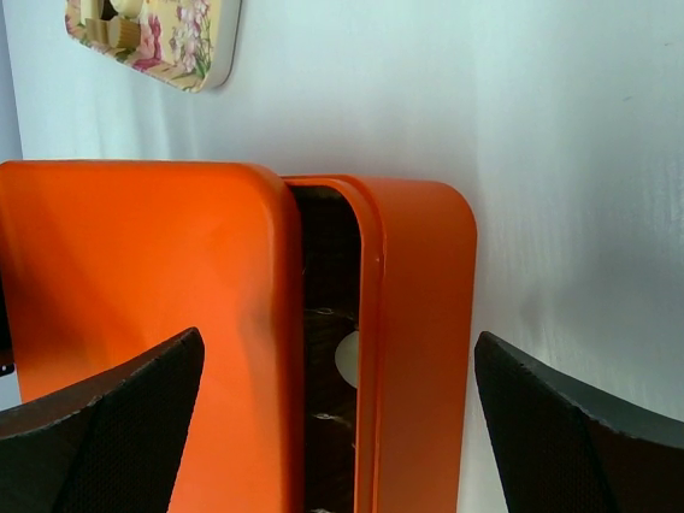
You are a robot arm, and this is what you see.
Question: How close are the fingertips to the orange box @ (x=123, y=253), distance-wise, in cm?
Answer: 9.4 centimeters.

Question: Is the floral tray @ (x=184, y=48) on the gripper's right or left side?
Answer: Left.

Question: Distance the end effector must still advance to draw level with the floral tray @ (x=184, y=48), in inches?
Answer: 9.5 inches.

